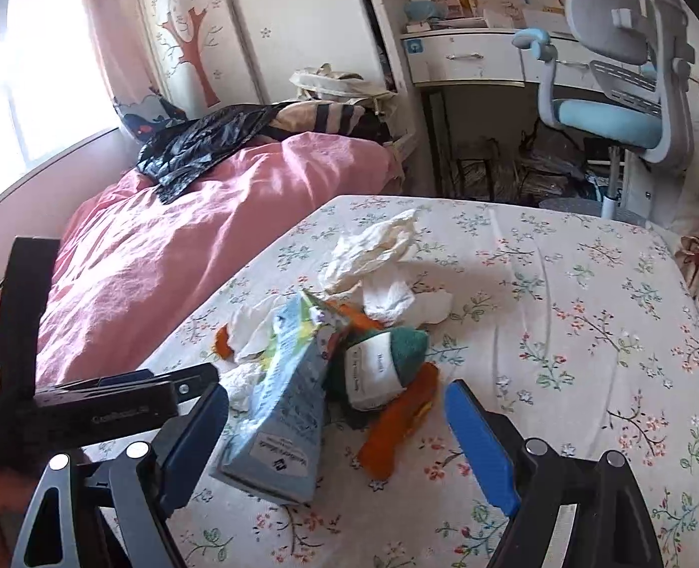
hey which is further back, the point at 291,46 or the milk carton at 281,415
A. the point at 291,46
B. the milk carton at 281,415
A. the point at 291,46
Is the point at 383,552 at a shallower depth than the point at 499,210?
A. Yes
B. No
A. Yes
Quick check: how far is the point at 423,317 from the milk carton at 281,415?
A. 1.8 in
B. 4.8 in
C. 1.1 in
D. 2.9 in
B. 4.8 in
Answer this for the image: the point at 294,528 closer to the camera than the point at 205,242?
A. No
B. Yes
B. Yes
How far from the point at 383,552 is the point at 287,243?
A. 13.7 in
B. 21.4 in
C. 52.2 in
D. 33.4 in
A. 13.7 in
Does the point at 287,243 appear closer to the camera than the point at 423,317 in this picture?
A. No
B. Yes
A. No
